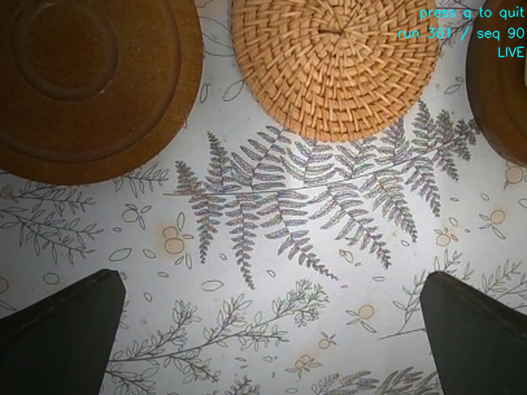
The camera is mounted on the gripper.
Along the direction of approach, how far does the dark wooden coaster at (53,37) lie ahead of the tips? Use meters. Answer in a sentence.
That'd be 0.101m.

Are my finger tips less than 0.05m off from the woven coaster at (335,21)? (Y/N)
N.

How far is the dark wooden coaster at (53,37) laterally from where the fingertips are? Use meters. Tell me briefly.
Close to 0.087m to the left.

